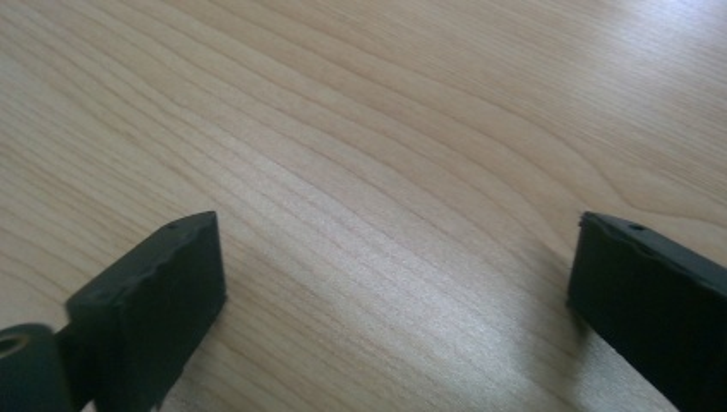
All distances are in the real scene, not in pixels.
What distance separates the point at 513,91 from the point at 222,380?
4.98 inches

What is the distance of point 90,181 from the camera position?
0.115 meters

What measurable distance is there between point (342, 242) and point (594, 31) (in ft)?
0.425

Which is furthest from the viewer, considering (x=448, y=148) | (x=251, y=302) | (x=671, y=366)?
(x=448, y=148)

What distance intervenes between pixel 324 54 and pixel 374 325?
98 millimetres

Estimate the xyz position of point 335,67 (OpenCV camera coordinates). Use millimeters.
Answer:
(-10, -50, 135)

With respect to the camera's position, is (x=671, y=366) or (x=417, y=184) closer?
(x=671, y=366)

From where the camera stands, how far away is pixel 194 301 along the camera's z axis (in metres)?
0.072

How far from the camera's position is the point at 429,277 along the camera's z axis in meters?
0.101

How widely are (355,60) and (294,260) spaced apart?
7.7 cm

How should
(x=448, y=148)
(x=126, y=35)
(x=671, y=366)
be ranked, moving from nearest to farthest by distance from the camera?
(x=671, y=366) → (x=448, y=148) → (x=126, y=35)

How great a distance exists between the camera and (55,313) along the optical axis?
0.097m

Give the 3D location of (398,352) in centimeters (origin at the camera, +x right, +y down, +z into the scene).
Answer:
(0.9, 3.7, 9.3)

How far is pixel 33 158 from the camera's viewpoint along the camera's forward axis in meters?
0.118

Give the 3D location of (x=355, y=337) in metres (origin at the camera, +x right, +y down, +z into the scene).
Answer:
(-0.002, 0.034, 0.095)

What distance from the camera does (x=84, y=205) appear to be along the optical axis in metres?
0.111

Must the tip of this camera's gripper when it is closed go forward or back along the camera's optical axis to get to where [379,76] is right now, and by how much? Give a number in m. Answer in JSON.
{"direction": "forward", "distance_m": 0.021}

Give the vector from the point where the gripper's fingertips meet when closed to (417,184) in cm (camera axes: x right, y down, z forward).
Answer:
(0.8, -1.3, 0.2)

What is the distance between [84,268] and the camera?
0.103 metres

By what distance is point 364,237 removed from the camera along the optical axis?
10.6cm

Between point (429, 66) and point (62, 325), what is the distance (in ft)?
0.449

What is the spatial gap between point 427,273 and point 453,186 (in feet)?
0.095

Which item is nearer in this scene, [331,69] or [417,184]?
[417,184]

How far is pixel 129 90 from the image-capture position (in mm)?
131

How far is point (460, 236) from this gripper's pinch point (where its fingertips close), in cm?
2.0

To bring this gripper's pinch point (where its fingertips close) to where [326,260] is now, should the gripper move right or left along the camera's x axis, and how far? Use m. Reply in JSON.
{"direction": "left", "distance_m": 0.019}

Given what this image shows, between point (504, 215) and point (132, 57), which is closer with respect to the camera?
point (504, 215)
